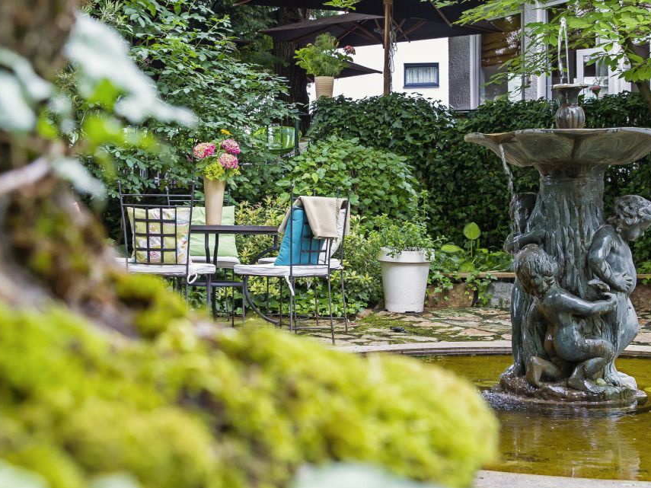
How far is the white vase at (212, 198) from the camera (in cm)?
698.8
